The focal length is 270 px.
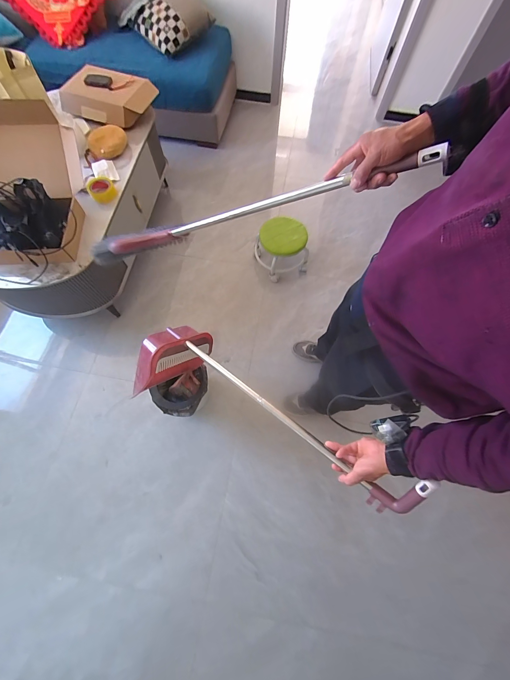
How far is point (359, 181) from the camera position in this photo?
49.9 centimetres

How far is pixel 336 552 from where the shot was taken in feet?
3.772

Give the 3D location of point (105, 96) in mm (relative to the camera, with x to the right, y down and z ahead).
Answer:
(-758, -1237, 1367)

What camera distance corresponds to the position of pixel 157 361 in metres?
0.812

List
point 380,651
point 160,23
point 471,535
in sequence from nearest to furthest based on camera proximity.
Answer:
point 380,651 → point 471,535 → point 160,23

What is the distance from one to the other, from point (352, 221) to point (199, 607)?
218.8 centimetres

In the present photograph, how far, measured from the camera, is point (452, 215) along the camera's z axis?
28.1cm

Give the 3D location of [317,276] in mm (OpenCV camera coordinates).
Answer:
(392, -399, 1687)

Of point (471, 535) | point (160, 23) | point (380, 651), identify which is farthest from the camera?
point (160, 23)

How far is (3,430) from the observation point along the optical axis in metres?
1.311

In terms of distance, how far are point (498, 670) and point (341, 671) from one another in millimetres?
669

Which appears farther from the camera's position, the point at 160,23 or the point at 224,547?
the point at 160,23

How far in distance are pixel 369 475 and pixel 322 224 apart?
65.59 inches

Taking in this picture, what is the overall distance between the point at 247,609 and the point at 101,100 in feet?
7.954

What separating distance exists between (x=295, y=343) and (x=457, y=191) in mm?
1173

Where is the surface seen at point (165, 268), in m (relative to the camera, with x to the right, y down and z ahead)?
(-0.545, -0.436, 1.650)

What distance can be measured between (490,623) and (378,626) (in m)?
0.579

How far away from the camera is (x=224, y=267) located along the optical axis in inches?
62.42

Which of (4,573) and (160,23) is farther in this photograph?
(160,23)

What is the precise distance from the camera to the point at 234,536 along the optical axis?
1.170 meters

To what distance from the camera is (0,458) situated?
127.8 centimetres

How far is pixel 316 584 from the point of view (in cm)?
111.5

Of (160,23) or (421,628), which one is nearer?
(421,628)
